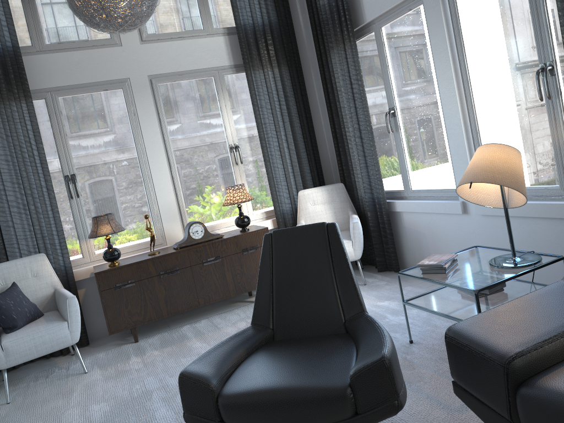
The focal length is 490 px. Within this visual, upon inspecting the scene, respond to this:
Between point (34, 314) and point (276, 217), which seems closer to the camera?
point (34, 314)

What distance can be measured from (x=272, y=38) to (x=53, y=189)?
7.65ft

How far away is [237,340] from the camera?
2145mm

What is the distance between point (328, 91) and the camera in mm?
4544

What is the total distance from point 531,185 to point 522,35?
87 cm

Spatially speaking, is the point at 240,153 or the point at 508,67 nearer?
the point at 508,67

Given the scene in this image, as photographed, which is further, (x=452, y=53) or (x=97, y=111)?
(x=97, y=111)

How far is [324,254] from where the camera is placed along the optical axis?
7.46ft

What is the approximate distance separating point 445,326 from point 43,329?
254 centimetres

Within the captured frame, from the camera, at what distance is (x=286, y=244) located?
2351mm

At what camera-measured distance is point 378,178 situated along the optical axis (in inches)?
161

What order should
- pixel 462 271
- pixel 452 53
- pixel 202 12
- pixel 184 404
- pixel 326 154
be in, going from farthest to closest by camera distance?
1. pixel 326 154
2. pixel 202 12
3. pixel 452 53
4. pixel 462 271
5. pixel 184 404

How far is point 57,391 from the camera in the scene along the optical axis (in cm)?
309

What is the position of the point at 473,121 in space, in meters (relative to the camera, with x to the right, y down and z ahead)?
(1.25, -0.46, 3.19)

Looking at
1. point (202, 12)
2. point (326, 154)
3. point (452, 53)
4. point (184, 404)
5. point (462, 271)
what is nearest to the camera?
point (184, 404)

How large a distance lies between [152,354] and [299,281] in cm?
164

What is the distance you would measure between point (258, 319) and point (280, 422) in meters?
0.61

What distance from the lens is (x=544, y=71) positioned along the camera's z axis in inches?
102

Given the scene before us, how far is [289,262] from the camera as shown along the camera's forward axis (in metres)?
2.32

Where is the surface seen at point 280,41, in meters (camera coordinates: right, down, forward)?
(-0.02, -1.41, 4.59)

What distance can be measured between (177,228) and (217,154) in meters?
0.76

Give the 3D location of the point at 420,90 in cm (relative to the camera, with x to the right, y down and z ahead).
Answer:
(103, -76, 363)

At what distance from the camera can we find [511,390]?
5.03ft
